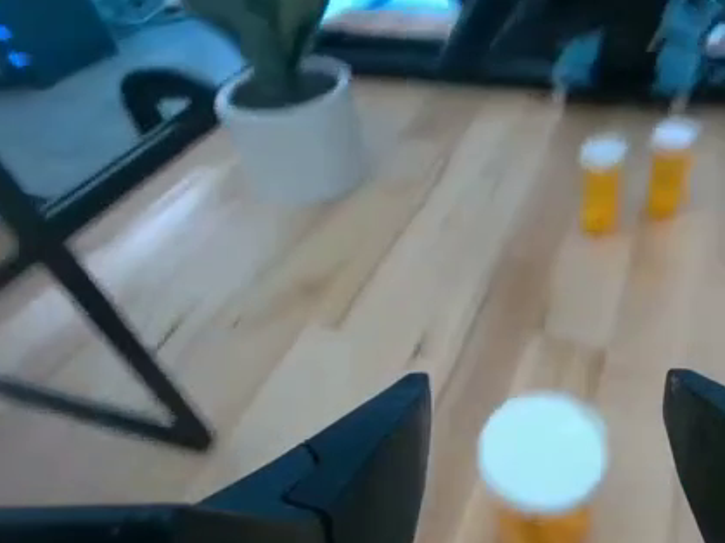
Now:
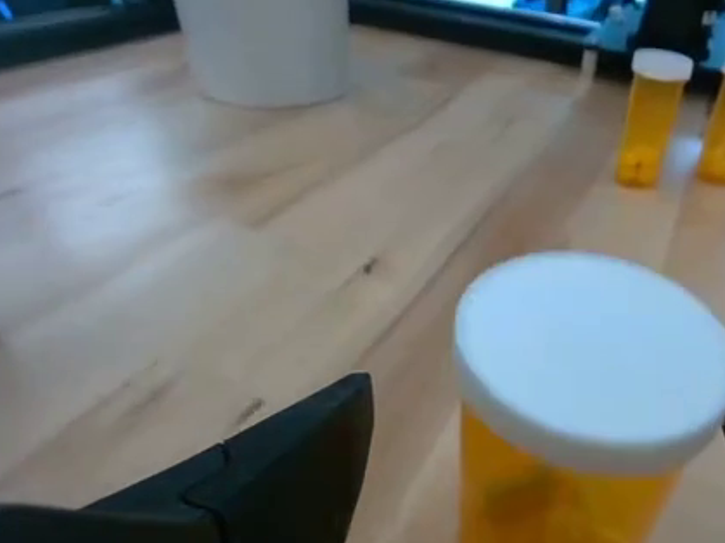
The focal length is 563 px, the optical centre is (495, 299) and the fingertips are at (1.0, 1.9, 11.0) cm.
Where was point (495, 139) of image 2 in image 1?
[489, 198]
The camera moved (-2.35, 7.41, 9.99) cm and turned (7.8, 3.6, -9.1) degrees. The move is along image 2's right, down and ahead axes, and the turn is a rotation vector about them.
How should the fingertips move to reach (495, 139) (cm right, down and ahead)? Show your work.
Same point in image 1: (489, 198)
Lens distortion: small
With the camera's turn undone = (489, 198) rotated by (-7.8, -3.6, 9.1) degrees = (464, 273)
Disparity in y = 273 - 139 = 134 px
Pixels from centre = 273 - 299 = -26 px
Depth = (focal length * move down - pixels from centre * move ahead) / disparity = (563 * 7.41 - (-26) * 9.99) / 134 = (4171.83 - (-259.74)) / 134 = 4431.57 / 134 = 33.1 cm
Right of the camera = (x - centre x) * depth / focal length = (495 - 495) * 33.1 / 563 = 0.0 cm
Down from the camera = (y - centre y) * depth / focal length = (139 - 299) * 33.1 / 563 = -9.4 cm
Offset = (right, down, depth) - fingertips = (0.0, -9.4, 33.1) - (1.0, 1.9, 11.0) = (-1.0, -11.3, 22.1) cm
Between the fingers? no
